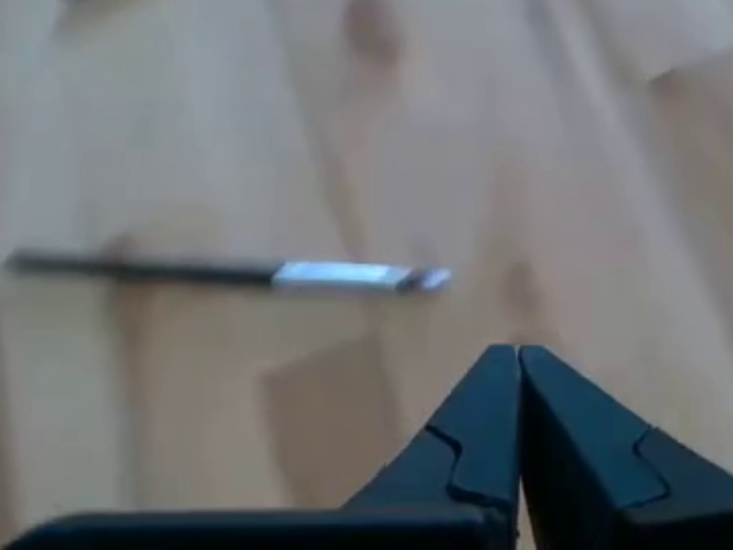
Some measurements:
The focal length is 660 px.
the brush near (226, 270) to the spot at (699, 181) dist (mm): 145
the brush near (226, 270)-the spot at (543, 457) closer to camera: spot at (543, 457)
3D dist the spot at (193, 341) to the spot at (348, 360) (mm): 52
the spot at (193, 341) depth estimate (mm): 215
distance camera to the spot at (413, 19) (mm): 217
